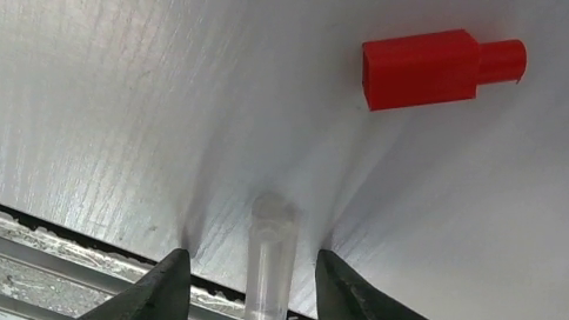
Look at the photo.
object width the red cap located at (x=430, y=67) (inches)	0.6
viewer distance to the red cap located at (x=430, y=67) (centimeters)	9.9
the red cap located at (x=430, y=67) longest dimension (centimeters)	3.5
